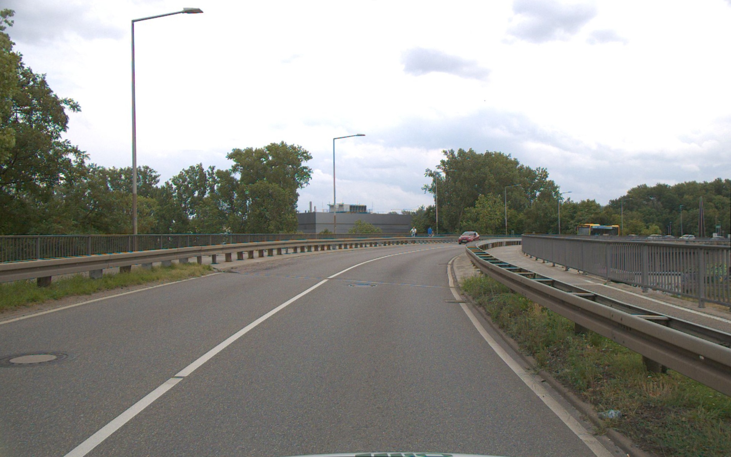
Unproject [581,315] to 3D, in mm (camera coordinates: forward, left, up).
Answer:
(6949, -2380, -977)

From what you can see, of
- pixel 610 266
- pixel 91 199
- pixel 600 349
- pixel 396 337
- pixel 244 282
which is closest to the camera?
pixel 600 349

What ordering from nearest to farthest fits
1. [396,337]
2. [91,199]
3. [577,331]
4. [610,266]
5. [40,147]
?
[577,331]
[396,337]
[610,266]
[40,147]
[91,199]

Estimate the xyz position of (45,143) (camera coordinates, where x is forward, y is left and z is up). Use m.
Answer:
(19.37, 10.26, 2.46)

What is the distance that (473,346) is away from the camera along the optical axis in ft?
27.4

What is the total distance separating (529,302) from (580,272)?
28.4 feet

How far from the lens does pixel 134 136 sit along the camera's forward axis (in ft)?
72.8

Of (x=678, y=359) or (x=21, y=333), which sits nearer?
(x=678, y=359)

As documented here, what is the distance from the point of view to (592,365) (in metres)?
5.86

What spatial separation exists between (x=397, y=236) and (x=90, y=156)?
36907 millimetres

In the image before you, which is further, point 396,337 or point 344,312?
point 344,312

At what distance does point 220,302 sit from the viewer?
1214 cm

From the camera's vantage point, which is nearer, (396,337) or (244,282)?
(396,337)

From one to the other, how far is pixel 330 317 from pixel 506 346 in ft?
11.3

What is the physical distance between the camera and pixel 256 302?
12302 mm

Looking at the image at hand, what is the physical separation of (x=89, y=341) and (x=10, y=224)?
18670 millimetres

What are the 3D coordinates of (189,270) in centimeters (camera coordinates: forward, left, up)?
(1754, 519, -125)

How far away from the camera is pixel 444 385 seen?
628 cm

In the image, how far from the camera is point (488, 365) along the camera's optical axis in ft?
23.4

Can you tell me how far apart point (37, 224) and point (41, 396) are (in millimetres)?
17391

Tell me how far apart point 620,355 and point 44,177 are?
20.9 metres

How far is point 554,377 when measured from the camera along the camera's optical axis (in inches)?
253

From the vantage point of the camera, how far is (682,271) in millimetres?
10998
